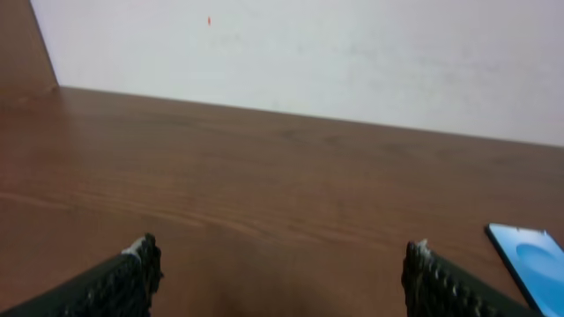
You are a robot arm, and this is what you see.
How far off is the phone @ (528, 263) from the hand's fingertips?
350 millimetres

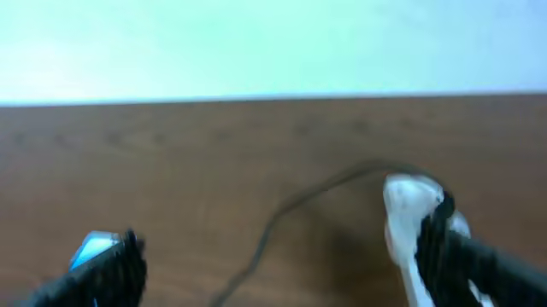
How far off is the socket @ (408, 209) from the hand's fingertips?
253 millimetres

